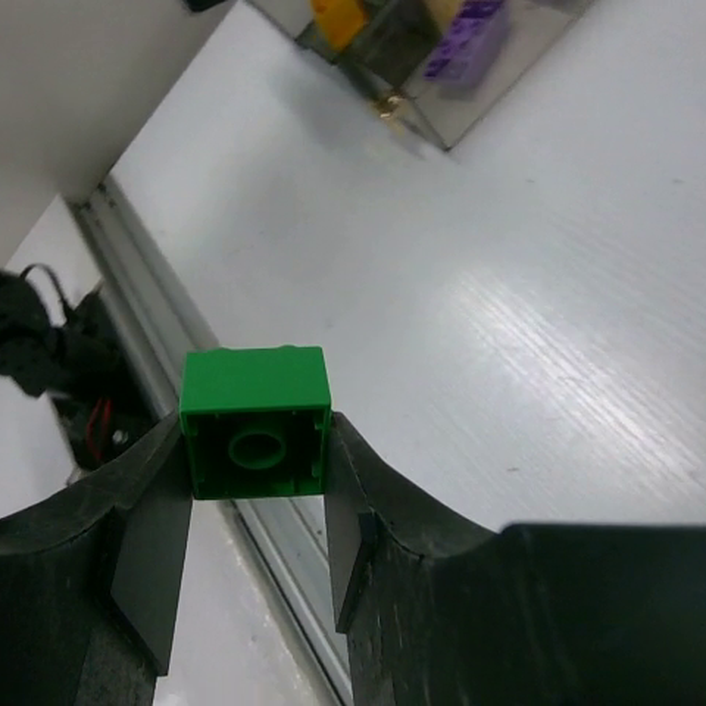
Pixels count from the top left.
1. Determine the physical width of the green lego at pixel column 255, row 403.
3.3 cm
